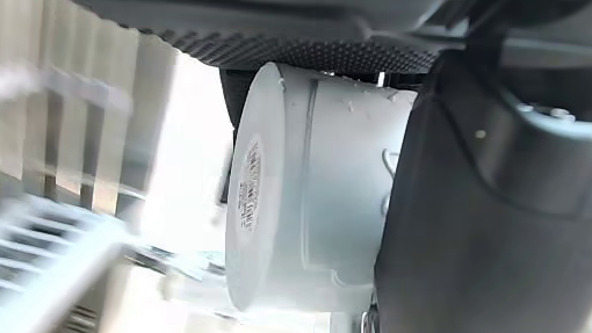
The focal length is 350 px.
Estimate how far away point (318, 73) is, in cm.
7.8
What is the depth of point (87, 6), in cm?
5.1
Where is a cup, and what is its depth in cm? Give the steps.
Pixel: (303, 193)
Opposite edges: (282, 309), (334, 77)
Span in the image = √((334 - 282)² + (309 - 77)²) = 238 px
True span ≈ 5.1 cm
Depth = focal length · true span / span in the image = 350 · 5.1 / 238 = 7.5 cm
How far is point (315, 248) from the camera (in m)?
0.069
